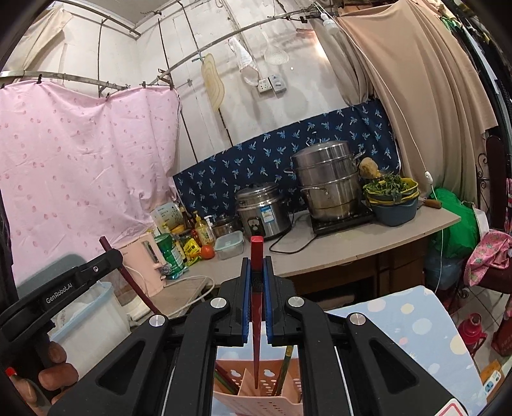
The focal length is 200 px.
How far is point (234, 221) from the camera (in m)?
1.17
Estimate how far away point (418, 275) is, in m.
0.69
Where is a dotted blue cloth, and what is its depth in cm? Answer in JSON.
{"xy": [207, 187], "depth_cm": 127.5}
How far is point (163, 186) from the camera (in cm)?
118.0
